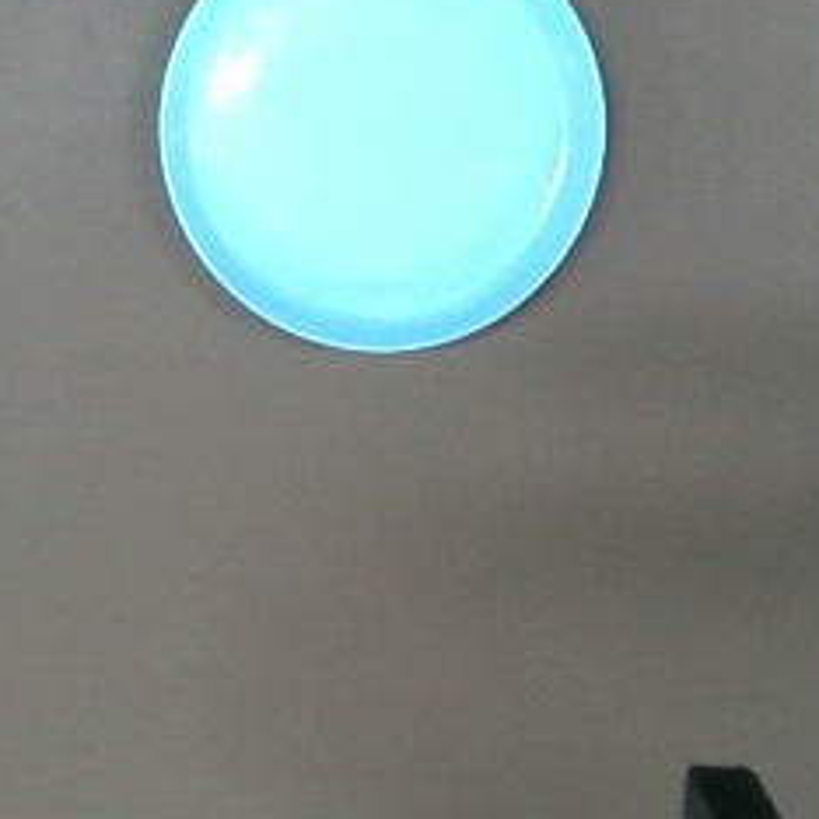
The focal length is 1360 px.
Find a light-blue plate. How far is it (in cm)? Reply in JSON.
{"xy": [383, 96], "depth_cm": 57.6}
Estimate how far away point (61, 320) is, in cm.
59.0
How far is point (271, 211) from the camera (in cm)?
58.1
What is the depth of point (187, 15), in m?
0.57
